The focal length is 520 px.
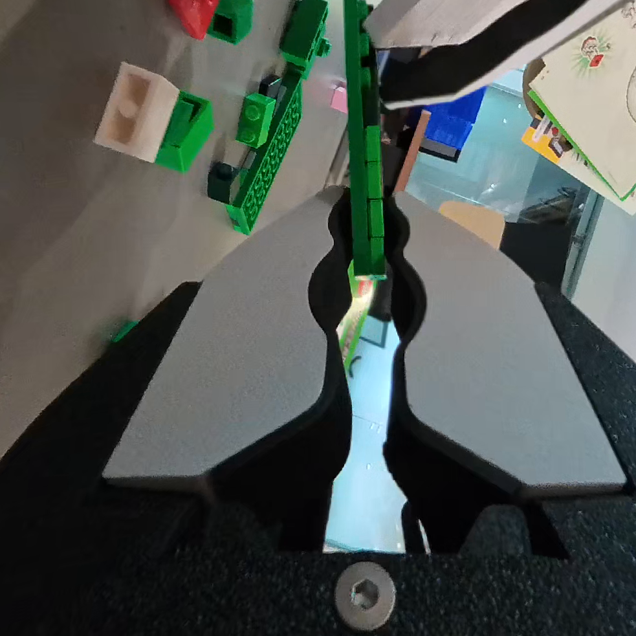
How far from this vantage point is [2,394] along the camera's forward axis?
0.11 meters

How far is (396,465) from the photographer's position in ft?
0.26

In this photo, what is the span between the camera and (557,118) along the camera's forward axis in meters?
0.44

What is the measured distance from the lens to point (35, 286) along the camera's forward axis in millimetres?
103

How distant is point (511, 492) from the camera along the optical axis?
0.212 ft

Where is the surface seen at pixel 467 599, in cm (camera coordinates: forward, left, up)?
(5.3, -1.5, -2.6)

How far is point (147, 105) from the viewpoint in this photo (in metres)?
0.10

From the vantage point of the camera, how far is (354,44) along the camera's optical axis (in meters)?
0.10

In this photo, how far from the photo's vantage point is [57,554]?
0.209ft

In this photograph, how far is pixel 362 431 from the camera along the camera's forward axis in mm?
4115
